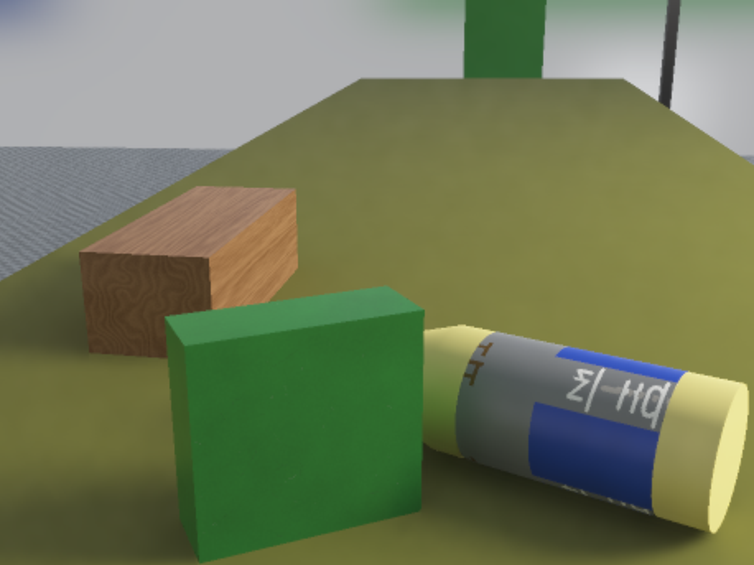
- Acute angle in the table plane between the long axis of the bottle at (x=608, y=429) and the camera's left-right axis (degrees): 32
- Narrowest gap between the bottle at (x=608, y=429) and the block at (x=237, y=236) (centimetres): 8
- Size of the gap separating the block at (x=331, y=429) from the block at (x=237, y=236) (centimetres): 11
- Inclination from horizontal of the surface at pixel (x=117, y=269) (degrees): 90
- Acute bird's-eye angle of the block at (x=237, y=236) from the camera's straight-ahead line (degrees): 10
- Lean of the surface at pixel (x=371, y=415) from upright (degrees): 0
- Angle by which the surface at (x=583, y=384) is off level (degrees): 35
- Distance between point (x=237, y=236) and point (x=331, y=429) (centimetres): 17
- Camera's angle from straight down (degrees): 73
